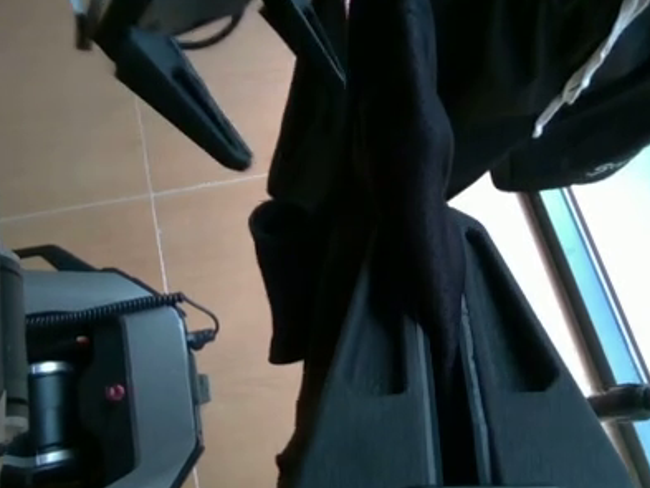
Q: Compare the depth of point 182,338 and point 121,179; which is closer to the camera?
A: point 182,338
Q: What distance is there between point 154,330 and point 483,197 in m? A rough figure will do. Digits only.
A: 0.9
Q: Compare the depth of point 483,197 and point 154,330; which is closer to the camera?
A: point 154,330
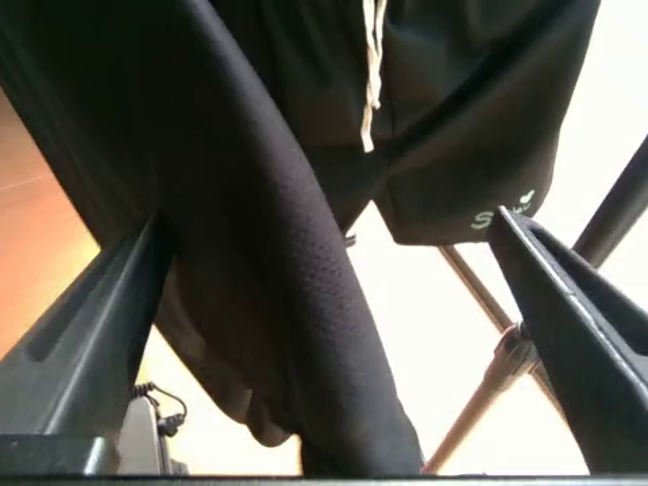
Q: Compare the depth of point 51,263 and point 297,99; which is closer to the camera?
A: point 297,99
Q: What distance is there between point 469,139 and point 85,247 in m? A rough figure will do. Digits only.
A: 1.4
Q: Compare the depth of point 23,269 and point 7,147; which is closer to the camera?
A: point 23,269
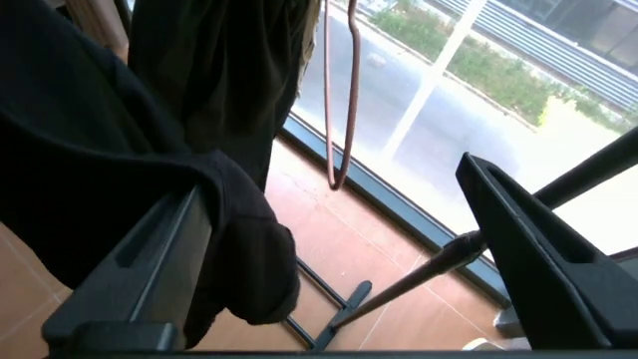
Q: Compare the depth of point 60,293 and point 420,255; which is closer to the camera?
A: point 60,293
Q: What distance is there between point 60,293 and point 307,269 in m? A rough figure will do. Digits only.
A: 0.8
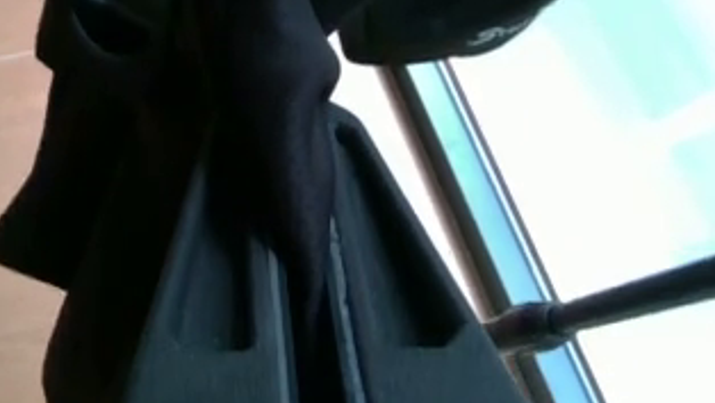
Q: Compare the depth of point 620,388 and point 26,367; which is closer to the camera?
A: point 26,367
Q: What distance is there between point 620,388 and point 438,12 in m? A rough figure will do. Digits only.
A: 1.0
